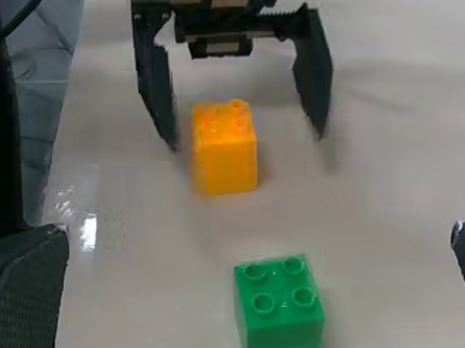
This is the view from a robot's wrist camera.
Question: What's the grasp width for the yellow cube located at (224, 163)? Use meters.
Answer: Around 0.030 meters

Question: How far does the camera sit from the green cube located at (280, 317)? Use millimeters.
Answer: Around 199 millimeters

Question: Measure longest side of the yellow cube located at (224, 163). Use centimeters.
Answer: Around 4.5 centimeters

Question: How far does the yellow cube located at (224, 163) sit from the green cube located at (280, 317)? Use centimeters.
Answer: Around 9.6 centimeters

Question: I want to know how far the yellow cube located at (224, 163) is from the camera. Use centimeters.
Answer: Around 27.4 centimeters

